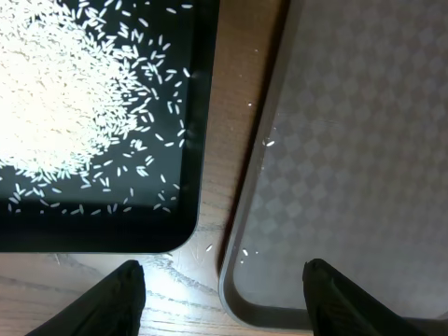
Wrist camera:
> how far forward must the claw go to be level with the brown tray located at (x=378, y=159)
Around 16.4 centimetres
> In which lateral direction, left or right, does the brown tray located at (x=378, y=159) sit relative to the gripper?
Right
